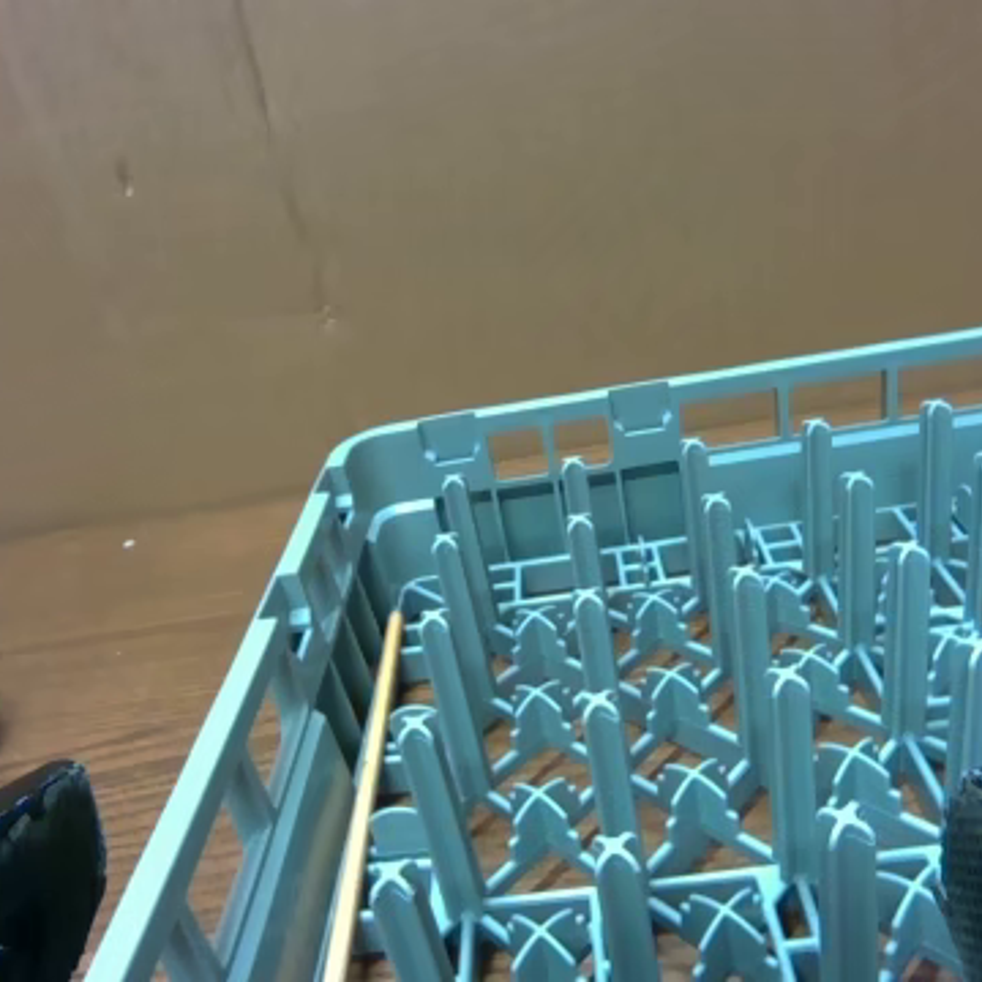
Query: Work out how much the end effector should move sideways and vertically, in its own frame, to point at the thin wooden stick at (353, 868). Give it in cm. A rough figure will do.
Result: Left by 6 cm, down by 17 cm.
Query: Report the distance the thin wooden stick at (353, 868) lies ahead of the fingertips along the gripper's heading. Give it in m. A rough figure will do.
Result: 0.14 m.
